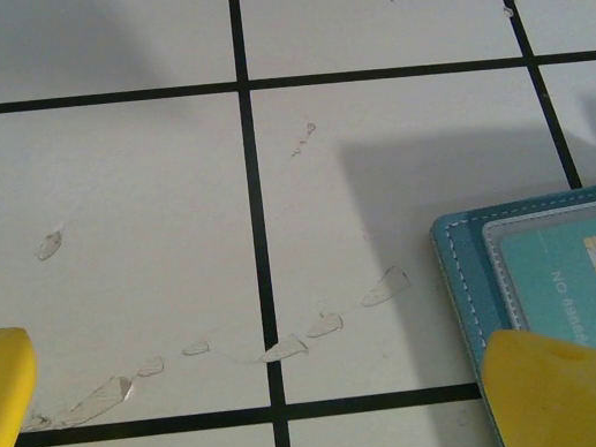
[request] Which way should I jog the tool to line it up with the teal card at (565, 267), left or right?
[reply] right
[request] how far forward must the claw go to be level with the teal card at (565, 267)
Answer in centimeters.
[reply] approx. 3.3 centimeters
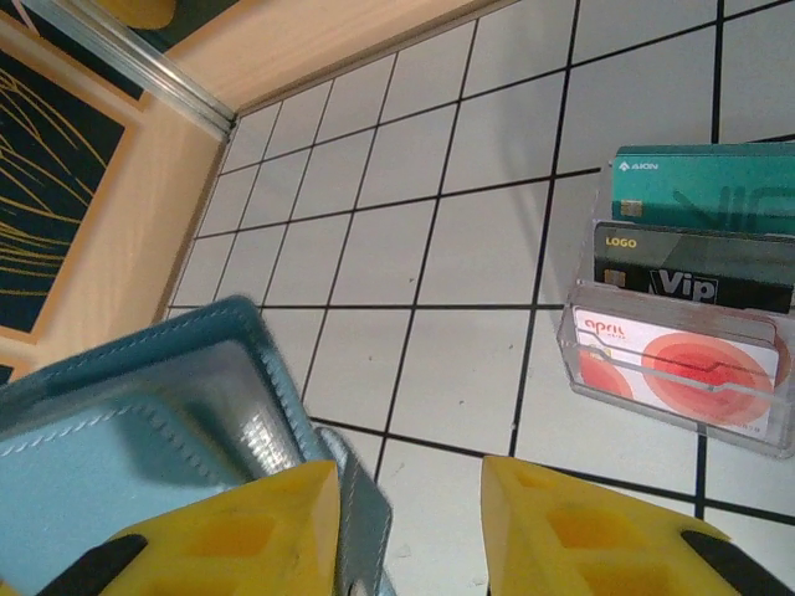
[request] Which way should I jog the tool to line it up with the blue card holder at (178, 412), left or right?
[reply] left
